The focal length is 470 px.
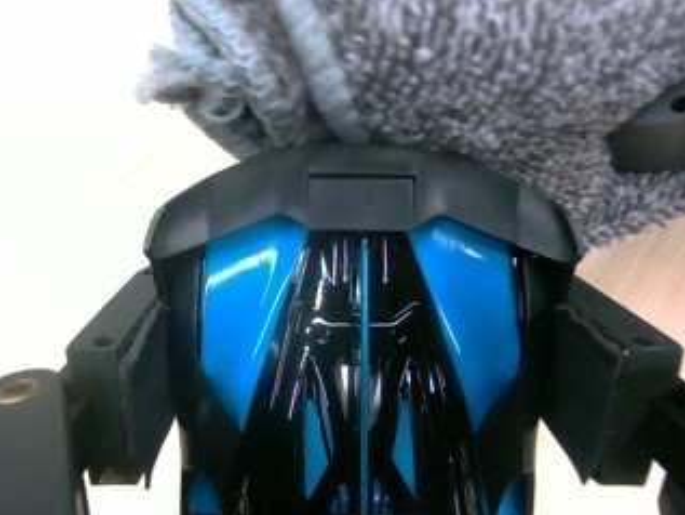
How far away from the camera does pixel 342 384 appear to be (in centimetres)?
7.1

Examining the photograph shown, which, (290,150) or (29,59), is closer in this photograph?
(290,150)

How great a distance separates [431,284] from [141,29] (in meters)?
0.199

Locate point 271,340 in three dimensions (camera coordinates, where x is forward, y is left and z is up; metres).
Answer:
(0.072, 0.011, -0.013)

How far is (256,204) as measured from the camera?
0.069 m

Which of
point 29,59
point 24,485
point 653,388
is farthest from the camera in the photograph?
point 29,59

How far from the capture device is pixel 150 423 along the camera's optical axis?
0.066 m

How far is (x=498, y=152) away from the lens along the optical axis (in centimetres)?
7.7

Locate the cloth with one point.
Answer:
(493, 72)

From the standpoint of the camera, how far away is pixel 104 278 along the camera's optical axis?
0.169 meters

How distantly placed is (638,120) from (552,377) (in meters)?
0.047

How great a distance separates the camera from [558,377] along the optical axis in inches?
3.03

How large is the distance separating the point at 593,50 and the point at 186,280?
0.230 feet

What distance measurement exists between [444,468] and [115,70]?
0.203 meters

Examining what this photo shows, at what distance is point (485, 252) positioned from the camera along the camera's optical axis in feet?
0.242

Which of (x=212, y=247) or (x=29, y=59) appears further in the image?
(x=29, y=59)

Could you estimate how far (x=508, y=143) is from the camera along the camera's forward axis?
7.7 centimetres

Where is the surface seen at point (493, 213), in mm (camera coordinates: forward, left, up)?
(73, -22, 7)
